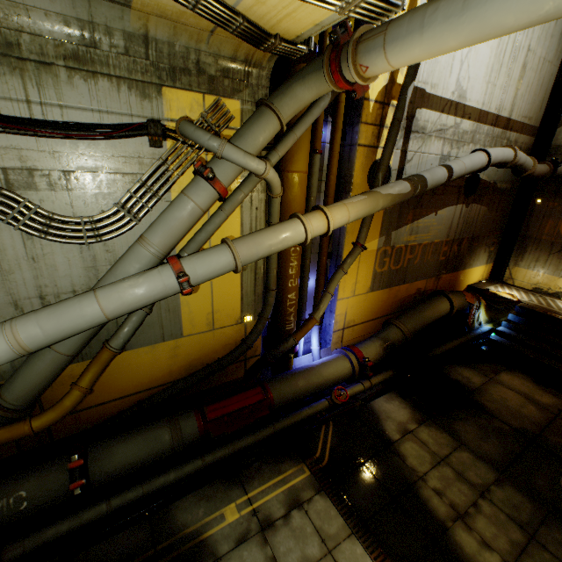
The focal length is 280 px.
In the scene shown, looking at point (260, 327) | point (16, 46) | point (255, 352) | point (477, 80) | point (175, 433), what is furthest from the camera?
point (477, 80)

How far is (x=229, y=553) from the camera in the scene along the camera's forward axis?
164 inches

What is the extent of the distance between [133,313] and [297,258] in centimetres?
352

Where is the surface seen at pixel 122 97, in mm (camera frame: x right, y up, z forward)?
(-2331, 2706, 4133)

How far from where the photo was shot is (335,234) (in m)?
7.69

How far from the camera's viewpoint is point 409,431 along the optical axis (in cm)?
635

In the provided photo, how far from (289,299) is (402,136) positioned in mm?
5158

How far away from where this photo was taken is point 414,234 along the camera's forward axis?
8.96 m

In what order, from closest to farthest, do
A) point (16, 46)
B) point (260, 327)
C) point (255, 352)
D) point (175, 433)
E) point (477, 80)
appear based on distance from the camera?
point (16, 46) → point (175, 433) → point (260, 327) → point (255, 352) → point (477, 80)

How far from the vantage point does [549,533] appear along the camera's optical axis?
462 cm

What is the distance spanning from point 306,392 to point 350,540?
8.93 ft

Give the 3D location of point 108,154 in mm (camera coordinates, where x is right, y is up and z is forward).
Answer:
(-2624, 1916, 4273)

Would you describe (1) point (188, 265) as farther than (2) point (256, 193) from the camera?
No

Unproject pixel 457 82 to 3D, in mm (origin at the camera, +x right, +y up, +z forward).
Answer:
(4841, 5417, 7688)

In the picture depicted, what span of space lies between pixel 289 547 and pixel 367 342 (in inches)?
197

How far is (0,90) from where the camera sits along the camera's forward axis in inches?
138

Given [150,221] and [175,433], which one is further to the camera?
[175,433]

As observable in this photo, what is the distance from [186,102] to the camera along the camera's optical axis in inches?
180

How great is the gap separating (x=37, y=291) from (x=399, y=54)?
5.98 meters

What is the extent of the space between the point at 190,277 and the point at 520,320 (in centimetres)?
1151

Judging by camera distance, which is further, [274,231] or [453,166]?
[453,166]

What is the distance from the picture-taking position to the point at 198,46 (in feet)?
14.1

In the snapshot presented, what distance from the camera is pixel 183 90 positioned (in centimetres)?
449
